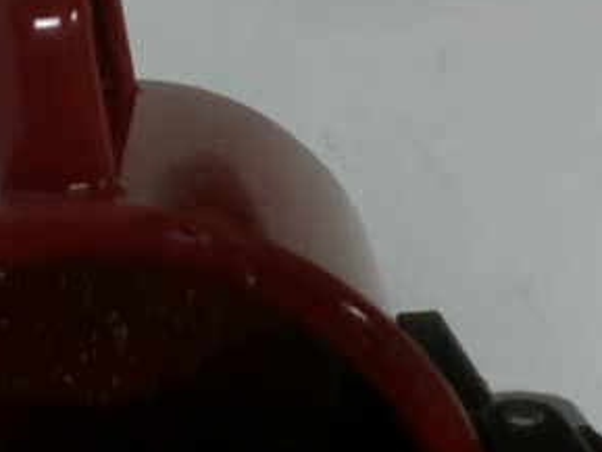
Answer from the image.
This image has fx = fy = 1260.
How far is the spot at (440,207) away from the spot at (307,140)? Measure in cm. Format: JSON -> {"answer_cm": 3.4}
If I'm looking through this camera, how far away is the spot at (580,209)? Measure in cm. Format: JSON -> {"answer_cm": 28.7}
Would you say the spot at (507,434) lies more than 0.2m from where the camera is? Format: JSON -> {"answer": false}
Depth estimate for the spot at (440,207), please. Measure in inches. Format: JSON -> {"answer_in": 11.4}
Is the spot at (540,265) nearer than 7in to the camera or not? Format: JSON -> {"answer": false}
